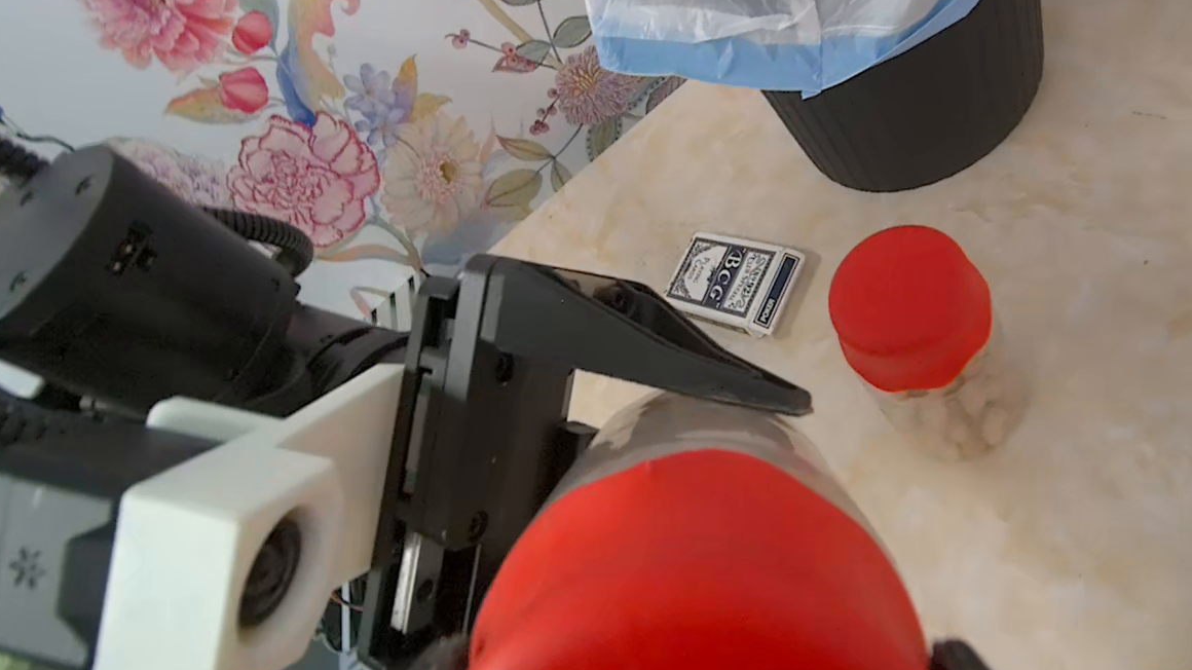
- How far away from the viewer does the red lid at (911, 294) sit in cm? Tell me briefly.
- The depth is 31.0 cm.
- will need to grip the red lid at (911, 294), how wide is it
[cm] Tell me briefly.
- Just about 7.1 cm.
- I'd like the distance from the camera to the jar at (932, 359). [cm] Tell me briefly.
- 30.2 cm, roughly.
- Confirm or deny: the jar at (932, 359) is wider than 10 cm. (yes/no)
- No.
